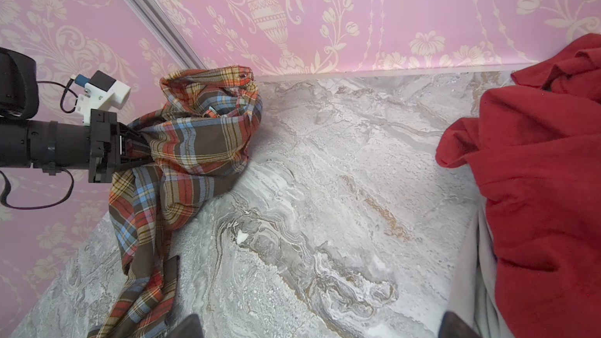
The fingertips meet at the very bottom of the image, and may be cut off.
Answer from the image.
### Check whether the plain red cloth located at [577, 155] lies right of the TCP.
yep

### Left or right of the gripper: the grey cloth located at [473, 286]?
right

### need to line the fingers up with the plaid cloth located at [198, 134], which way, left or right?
left

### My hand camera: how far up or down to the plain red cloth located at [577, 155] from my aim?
0.021 metres up

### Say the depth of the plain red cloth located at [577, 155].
~0.175 metres

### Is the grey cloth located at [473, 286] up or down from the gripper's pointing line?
down

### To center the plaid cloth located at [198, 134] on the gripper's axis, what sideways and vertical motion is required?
0.169 metres left / 0.030 metres down

